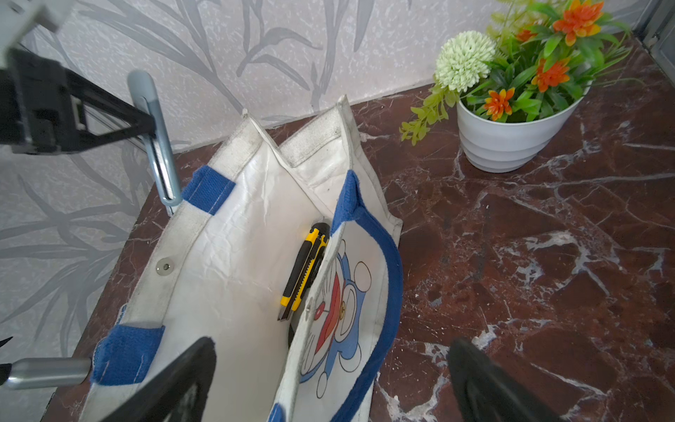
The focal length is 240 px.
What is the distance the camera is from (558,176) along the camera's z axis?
33.1 centimetres

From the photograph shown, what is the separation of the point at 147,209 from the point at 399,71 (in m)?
0.757

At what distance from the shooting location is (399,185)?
0.417 metres

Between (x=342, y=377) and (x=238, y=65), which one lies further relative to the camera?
(x=238, y=65)

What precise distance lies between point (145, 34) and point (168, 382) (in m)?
0.682

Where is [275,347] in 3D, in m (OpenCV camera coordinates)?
(-0.076, 0.176, 0.333)

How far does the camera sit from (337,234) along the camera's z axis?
166mm

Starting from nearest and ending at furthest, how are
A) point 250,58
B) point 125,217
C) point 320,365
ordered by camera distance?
point 320,365 < point 250,58 < point 125,217

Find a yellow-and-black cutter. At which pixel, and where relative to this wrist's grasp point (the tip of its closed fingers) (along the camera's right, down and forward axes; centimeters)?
(303, 273), offset (-4.1, 3.9, 27.9)

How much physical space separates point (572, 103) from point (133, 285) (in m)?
0.842

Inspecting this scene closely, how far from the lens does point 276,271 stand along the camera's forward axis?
0.346 m

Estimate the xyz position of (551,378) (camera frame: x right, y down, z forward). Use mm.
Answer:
(235, 163, 250)

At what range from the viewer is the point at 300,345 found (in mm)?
142

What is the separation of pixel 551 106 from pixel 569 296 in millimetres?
203

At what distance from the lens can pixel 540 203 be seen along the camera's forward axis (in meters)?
0.325

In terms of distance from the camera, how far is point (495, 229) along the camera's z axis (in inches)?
13.05

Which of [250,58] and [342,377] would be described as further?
[250,58]

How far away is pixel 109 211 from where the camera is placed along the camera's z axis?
0.695 meters
